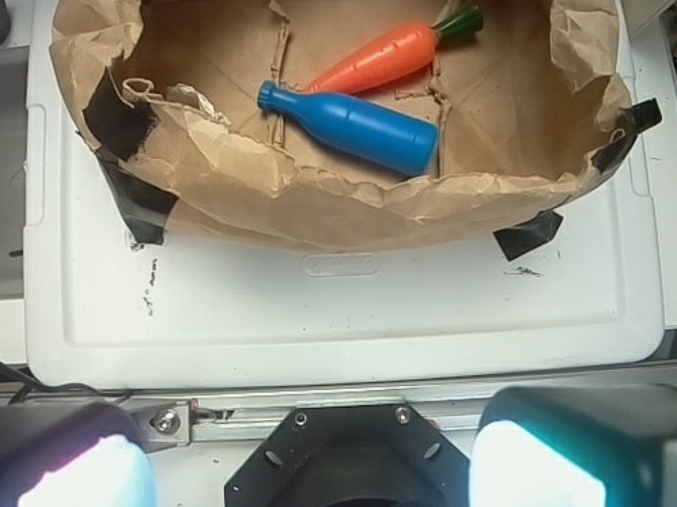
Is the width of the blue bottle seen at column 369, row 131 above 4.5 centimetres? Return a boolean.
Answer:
false
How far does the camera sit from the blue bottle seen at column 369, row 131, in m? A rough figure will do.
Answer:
Looks like 0.27 metres.
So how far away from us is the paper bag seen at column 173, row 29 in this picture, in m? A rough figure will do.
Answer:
0.30 metres.
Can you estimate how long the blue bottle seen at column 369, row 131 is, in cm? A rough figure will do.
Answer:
It measures roughly 11 centimetres.
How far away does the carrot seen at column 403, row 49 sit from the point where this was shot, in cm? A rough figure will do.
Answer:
That's 27 centimetres.
